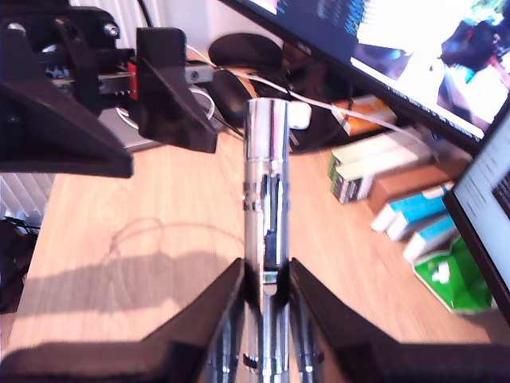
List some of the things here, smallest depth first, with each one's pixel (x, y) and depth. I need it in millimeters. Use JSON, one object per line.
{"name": "computer monitor", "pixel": [479, 204], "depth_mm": 361}
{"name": "computer monitor", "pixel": [445, 65], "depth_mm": 430}
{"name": "green packet", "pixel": [453, 276], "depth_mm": 459}
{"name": "brown box", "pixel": [386, 188], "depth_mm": 505}
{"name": "orange box", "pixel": [370, 105], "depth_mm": 662}
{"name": "white cable", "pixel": [330, 107], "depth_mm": 669}
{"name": "black monitor stand", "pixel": [312, 79], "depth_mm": 759}

